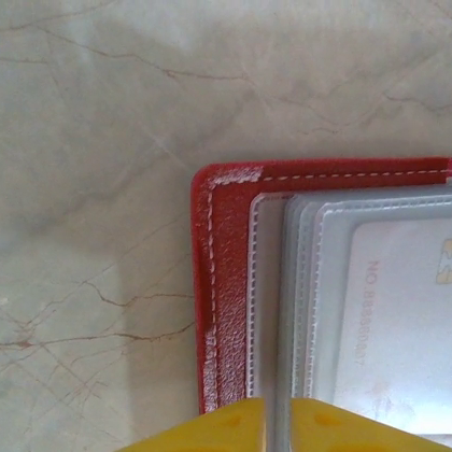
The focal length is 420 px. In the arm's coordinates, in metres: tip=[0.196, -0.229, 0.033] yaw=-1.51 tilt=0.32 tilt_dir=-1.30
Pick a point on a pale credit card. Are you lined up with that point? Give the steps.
Pale credit card: at (435, 282)
Where the gripper would land: (256, 373)
Gap right in the picture ≈ 0.042 m
Gap up in the picture ≈ 0.025 m
Picture right, in the arm's axes = (cos(yaw), sin(yaw)) = (cos(-1.51), sin(-1.51)) = (0.061, -0.998)
Picture up, in the arm's axes = (-sin(yaw), cos(yaw)) = (0.998, 0.061)
Move = gap right × picture right + gap up × picture up = 0.042 × (0.061, -0.998) + 0.025 × (0.998, 0.061) = (0.028, -0.040) m
Target = tip + move = (0.196, -0.229) + (0.028, -0.040) = (0.224, -0.269) m
Length of the move = √(0.028² + (-0.040)²) = 0.049 m
Lined up (within 0.02 m)? 0.049 ≥ 0.02, so no
